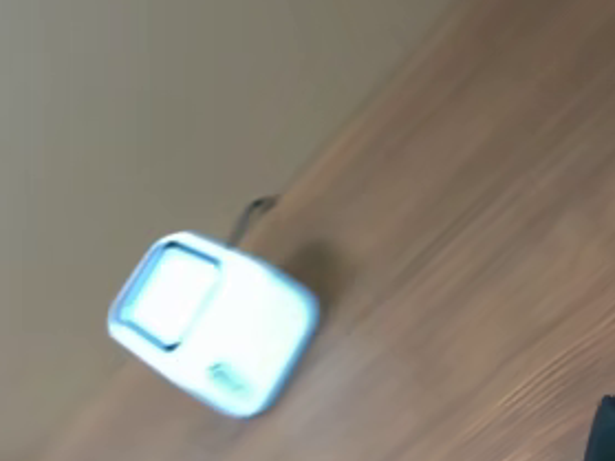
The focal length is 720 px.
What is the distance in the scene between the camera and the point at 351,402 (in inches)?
15.86

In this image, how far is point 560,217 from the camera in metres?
0.356

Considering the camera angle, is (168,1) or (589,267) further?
(168,1)

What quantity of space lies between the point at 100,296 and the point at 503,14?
17.22 inches

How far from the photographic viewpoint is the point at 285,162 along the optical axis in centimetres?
64.1

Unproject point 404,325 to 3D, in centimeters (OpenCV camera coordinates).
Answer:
(5.2, 5.1, 40.4)

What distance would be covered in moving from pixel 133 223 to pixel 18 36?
19.5 cm

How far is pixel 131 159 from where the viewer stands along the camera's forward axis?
2.024 feet

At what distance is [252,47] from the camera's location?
58.4 centimetres

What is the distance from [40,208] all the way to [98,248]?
0.212 feet

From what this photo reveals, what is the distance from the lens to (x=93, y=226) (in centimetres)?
64.3

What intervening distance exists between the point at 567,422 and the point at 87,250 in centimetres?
47.8

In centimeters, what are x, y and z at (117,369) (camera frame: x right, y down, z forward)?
(-19.3, 14.0, 72.4)

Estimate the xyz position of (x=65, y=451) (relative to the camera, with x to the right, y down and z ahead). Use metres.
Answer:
(-0.243, 0.219, 0.714)

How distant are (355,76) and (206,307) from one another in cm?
25.8

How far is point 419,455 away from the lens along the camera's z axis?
1.120 feet

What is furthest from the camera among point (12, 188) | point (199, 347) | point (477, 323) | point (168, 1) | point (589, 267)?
point (12, 188)

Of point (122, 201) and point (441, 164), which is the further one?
point (122, 201)

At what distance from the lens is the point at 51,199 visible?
2.047 feet

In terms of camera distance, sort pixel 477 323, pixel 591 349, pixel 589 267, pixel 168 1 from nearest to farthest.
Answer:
pixel 591 349 → pixel 589 267 → pixel 477 323 → pixel 168 1

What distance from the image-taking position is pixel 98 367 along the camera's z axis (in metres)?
0.720

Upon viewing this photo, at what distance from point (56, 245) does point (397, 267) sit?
0.352 m

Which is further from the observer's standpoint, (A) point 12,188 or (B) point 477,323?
(A) point 12,188
